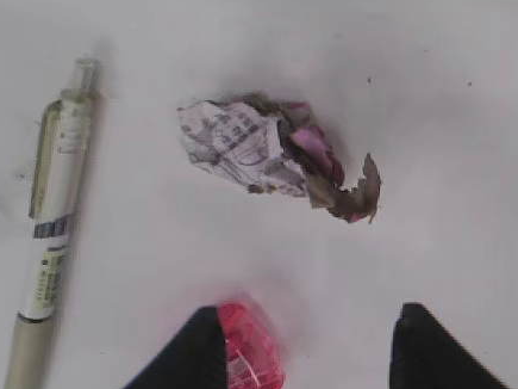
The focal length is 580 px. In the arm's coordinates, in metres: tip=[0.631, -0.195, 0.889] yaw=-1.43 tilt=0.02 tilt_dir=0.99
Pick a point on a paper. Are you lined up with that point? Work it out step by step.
Paper: pixel (266, 144)
Spot straight below the gripper: (306, 197)
Offset right in the picture ≈ -0.014 m
Offset up in the picture ≈ 0.010 m
Picture right, in the arm's axes = (cos(yaw), sin(yaw)) = (cos(-1.43), sin(-1.43)) = (0.140, -0.990)
Picture up, in the arm's axes = (-sin(yaw), cos(yaw)) = (0.990, 0.140)
Move = offset right × picture right + offset up × picture up = -0.014 × (0.140, -0.990) + 0.010 × (0.990, 0.140) = (0.008, 0.015) m
Target = tip + move = (0.631, -0.195) + (0.008, 0.015) = (0.639, -0.180) m
Distance to move = √(0.008² + 0.015²) = 0.017 m
Lined up (within 0.02 m)? 0.017 < 0.02, so yes
